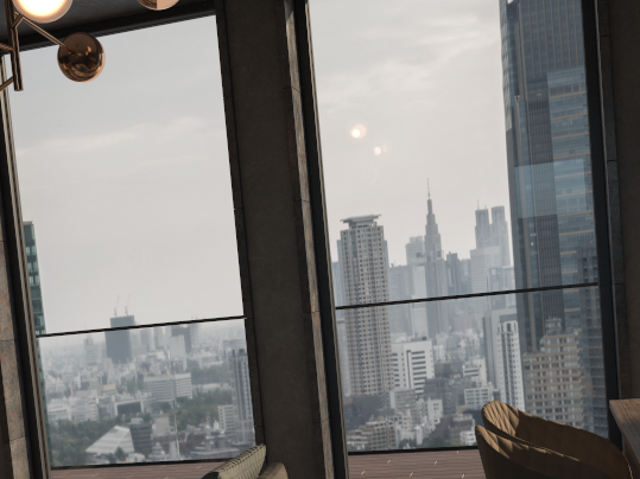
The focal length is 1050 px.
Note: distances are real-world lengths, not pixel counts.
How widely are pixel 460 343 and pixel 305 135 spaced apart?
143cm

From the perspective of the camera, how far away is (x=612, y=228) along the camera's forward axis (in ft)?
17.7

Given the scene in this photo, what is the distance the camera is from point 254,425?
5.73 metres

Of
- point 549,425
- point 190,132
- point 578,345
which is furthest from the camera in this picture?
point 190,132

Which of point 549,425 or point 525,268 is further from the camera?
point 525,268

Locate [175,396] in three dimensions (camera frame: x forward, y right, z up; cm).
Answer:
(614, -86, -93)

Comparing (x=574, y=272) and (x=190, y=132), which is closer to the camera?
(x=574, y=272)

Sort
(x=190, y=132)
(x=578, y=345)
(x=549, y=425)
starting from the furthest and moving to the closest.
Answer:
(x=190, y=132)
(x=578, y=345)
(x=549, y=425)

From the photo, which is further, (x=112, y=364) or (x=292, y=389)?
(x=112, y=364)

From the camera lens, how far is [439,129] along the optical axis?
589 centimetres

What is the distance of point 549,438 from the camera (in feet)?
13.1

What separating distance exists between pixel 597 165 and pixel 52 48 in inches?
125

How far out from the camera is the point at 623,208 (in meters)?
5.42

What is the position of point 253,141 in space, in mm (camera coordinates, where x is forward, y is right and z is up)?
(5820, -365, 524)

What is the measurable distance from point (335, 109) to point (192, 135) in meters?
0.84

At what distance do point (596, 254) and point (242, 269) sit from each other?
1.86 meters

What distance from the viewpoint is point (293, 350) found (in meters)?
5.73

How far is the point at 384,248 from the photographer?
5923mm

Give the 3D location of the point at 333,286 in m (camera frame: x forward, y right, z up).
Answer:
(5.97, 0.07, -0.26)

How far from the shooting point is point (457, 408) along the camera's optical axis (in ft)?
19.0

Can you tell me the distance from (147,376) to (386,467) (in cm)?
152

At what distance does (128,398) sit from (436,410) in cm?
183

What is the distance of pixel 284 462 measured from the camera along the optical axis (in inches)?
225
